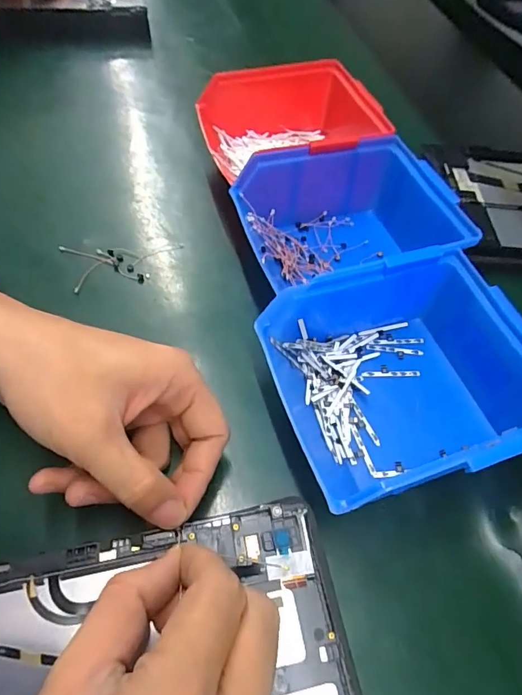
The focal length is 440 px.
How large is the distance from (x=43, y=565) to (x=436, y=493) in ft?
0.686

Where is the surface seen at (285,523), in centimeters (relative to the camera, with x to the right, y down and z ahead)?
(1.2, 8.7, 21.3)

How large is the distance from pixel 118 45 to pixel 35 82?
0.349 ft

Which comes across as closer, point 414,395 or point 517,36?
point 414,395

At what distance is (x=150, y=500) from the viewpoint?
19.4cm

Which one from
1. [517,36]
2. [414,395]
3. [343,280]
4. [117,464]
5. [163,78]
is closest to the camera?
[117,464]

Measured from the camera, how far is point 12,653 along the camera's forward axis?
0.178 meters

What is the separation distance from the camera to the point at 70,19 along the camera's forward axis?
523 mm

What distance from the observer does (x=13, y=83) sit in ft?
1.723

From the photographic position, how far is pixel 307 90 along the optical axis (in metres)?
0.407

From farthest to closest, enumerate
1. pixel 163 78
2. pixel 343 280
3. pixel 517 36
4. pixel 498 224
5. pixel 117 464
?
pixel 517 36, pixel 163 78, pixel 498 224, pixel 343 280, pixel 117 464

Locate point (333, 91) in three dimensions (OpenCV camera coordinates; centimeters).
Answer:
(6.7, -23.4, 40.7)

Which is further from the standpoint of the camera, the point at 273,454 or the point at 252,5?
the point at 252,5

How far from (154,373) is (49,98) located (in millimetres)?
463

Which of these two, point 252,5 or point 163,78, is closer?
point 163,78

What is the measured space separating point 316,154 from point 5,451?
0.287 m

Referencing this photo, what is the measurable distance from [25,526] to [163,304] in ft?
0.539

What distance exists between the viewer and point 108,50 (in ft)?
1.740

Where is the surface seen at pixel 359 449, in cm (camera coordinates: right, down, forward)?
(6.0, 6.2, 26.2)

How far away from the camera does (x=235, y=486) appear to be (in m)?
0.261

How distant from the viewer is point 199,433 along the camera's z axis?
223 mm

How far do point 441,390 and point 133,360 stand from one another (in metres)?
0.197

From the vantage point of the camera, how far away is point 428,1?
62.9cm
